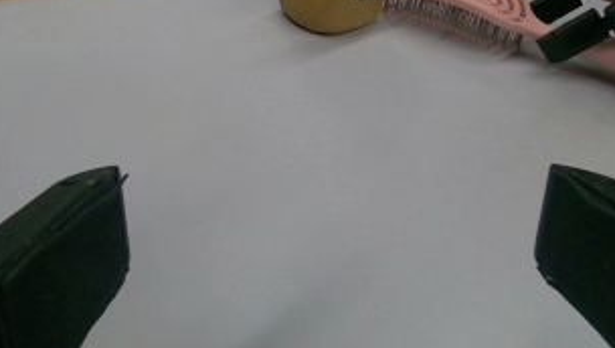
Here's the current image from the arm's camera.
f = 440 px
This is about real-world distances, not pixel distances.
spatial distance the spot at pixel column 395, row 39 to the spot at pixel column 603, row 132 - 15.5 centimeters
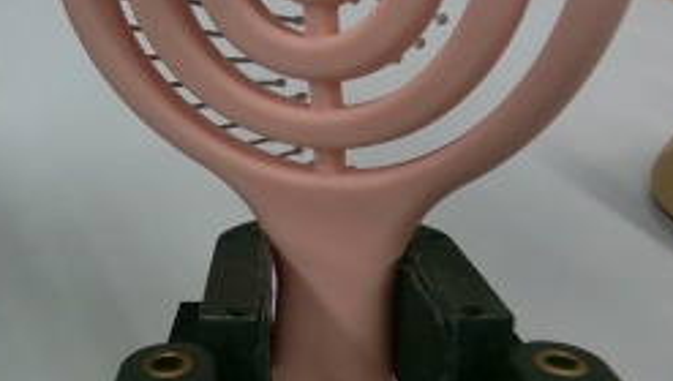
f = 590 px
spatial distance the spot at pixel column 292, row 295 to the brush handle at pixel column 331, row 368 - 1.3 centimeters
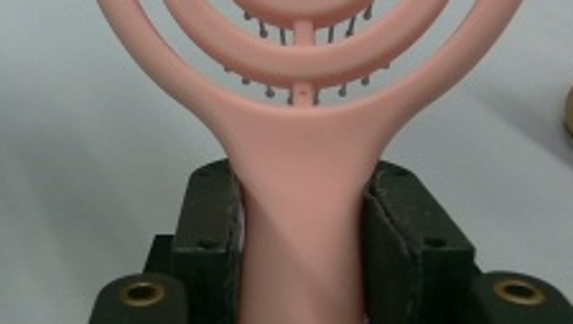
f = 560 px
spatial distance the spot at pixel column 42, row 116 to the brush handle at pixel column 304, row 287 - 20.0 centimeters
